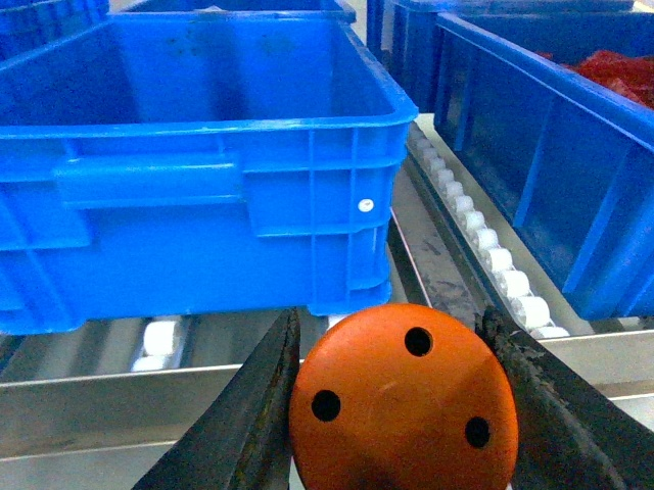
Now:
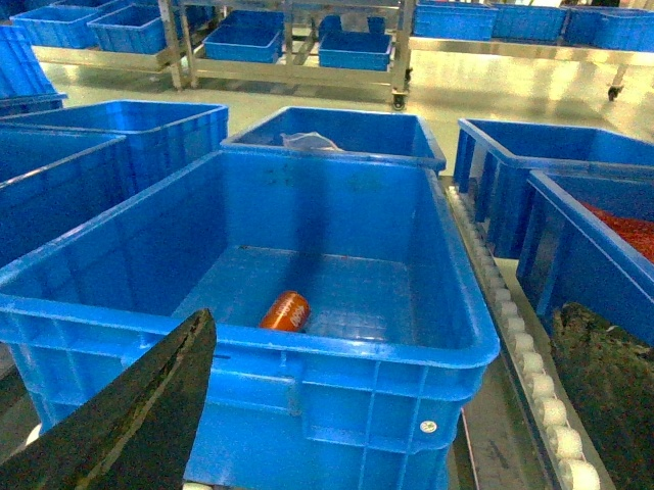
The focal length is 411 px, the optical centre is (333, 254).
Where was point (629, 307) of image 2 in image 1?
[529, 108]
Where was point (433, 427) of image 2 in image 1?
[370, 205]
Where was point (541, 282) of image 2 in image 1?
[456, 123]
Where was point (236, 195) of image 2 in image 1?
[140, 73]
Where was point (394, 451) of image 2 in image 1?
[339, 233]
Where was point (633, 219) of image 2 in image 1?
[535, 50]
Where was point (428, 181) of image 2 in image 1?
[341, 27]
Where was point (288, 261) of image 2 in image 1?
hidden
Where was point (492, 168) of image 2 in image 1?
[401, 22]
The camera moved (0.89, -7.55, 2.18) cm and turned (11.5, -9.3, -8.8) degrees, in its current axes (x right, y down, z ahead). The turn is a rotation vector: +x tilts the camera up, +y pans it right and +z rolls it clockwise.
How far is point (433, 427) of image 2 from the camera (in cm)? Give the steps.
In image 1: (370, 205)
Lens distortion: small
Corrected for the turn = (370, 205) rotated by (-11.5, 9.3, 8.8) degrees = (440, 299)
Disparity in y = 299 - 427 = -128 px
Pixels from centre = 299 - 254 = 45 px
Depth = (focal length * move down - pixels from centre * move ahead) / disparity = (411 * (-7.55) - 45 * 2.18) / (-128) = (-3103.05 - 98.1) / (-128) = -3201.15 / (-128) = 25.0 cm
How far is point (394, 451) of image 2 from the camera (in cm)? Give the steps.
In image 1: (339, 233)
Lens distortion: small
Corrected for the turn = (339, 233) rotated by (-11.5, 9.3, 8.8) degrees = (404, 323)
Disparity in y = 323 - 451 = -128 px
Pixels from centre = 323 - 254 = 69 px
Depth = (focal length * move down - pixels from centre * move ahead) / disparity = (411 * (-7.55) - 69 * 2.18) / (-128) = (-3103.05 - 150.42) / (-128) = -3253.47 / (-128) = 25.4 cm
